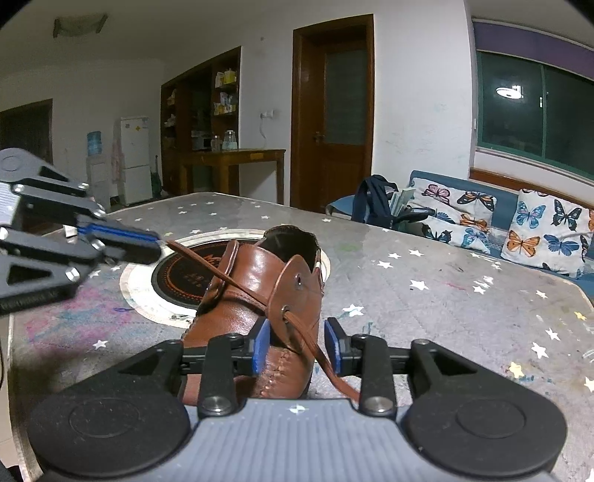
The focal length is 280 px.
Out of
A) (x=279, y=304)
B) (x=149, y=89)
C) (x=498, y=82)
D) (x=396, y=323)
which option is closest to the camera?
(x=279, y=304)

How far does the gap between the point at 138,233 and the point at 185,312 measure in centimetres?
15.1

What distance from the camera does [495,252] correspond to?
130.9 cm

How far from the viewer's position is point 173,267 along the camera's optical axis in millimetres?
401

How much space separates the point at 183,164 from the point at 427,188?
2.213 metres

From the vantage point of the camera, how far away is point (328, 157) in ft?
8.419

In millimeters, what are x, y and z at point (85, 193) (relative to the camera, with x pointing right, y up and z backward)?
(-147, 44, -147)

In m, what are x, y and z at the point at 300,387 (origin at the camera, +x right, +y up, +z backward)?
(0.002, -0.089, -0.172)

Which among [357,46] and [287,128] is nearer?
[357,46]

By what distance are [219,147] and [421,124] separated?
6.473ft

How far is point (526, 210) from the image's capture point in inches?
47.78

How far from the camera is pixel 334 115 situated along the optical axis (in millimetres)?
2399

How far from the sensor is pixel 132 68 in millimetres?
3182

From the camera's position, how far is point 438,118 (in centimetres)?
161.0

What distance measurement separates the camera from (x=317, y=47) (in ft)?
7.054

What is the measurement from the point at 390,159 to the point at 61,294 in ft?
7.156

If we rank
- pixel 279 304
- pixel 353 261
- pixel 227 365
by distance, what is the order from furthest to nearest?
1. pixel 353 261
2. pixel 279 304
3. pixel 227 365

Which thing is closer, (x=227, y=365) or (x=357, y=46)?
(x=227, y=365)

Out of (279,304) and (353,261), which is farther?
(353,261)

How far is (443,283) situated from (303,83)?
2544mm

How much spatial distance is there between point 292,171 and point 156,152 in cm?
298.4

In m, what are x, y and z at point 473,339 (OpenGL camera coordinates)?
(0.189, -0.089, -0.242)

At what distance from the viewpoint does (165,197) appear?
4181 millimetres
